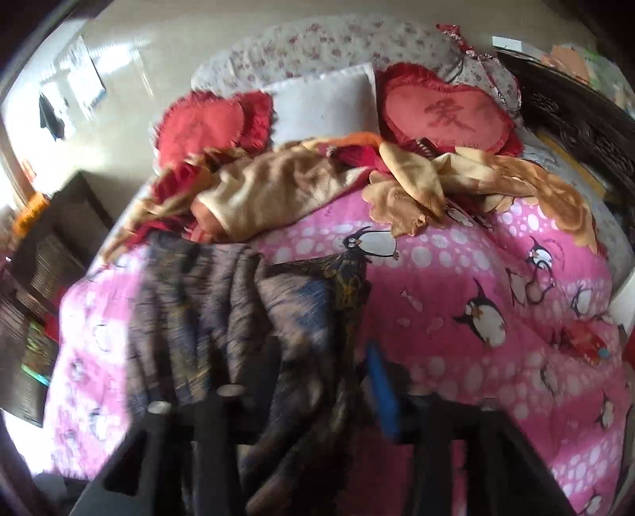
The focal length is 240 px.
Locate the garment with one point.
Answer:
(222,317)

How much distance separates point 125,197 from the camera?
3.760 feet

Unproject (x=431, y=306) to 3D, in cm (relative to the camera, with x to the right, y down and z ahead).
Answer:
(8.9, 2.0, 18.2)

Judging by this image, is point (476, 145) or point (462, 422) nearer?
point (462, 422)

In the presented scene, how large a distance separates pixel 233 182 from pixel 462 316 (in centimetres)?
28.0

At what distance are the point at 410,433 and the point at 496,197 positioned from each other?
36.4 centimetres

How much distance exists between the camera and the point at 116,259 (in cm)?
30.0

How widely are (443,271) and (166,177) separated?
14.09 inches

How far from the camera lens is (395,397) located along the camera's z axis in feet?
0.234

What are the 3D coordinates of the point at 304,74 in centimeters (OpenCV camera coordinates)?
(-4.5, -58.8, 51.0)

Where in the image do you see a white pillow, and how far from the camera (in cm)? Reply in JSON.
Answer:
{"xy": [321, 103], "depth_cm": 48.2}

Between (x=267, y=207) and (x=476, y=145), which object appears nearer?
(x=267, y=207)

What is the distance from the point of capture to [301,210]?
272 millimetres

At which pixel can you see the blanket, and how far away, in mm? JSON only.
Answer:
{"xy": [456, 286], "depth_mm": 183}

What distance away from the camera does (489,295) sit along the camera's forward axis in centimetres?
17.3

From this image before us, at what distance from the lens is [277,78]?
20.45 inches

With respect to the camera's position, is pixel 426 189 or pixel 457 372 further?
pixel 426 189

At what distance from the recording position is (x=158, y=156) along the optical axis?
635 mm

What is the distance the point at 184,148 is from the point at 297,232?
544mm

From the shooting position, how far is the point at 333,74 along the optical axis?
0.486m
